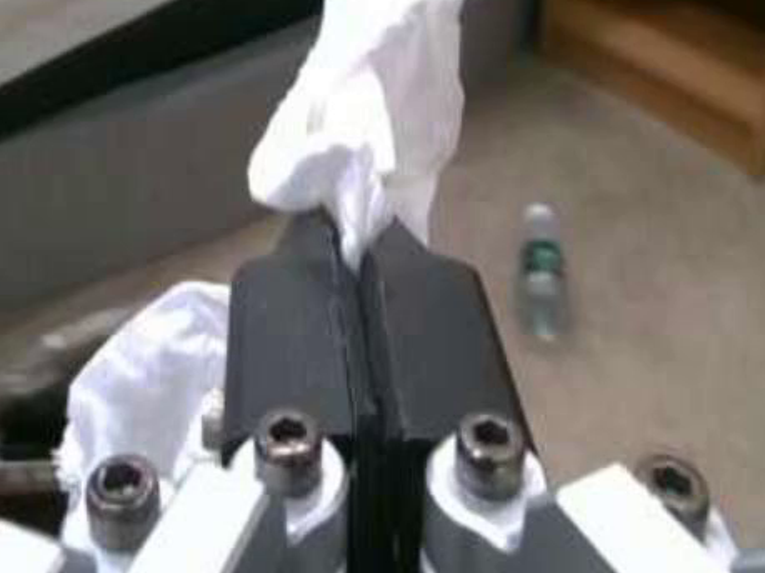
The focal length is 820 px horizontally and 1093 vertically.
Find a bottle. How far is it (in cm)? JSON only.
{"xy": [542, 264], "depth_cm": 90.2}
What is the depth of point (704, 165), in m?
1.082
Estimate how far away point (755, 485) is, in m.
0.749
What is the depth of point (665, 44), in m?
1.180
